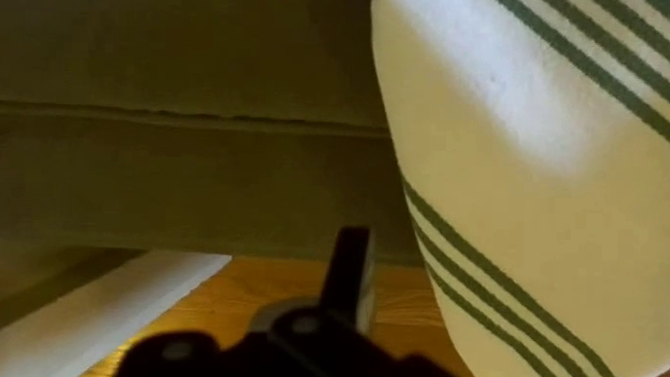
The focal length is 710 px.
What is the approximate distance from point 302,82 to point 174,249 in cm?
11.2

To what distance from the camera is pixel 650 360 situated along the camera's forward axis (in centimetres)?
28.6

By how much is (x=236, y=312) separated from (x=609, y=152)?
0.89 metres

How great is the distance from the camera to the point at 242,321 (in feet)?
3.61

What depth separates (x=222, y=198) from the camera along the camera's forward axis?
1.145 feet

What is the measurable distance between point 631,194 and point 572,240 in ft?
0.10

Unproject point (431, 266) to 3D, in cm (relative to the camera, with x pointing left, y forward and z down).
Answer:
(-4.3, 31.1, 3.4)

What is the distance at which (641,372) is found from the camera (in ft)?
0.95

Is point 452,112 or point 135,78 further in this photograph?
point 135,78

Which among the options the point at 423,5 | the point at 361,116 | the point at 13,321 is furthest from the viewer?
the point at 13,321

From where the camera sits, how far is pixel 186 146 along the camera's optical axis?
1.131ft

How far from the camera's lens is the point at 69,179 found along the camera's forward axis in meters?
0.36

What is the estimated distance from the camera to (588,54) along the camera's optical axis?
264 mm

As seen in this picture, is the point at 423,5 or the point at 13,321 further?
the point at 13,321

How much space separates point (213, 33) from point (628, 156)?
0.591 feet

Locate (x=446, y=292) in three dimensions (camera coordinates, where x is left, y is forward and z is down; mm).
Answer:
(-50, 314, 46)

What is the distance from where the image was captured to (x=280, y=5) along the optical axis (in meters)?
0.31
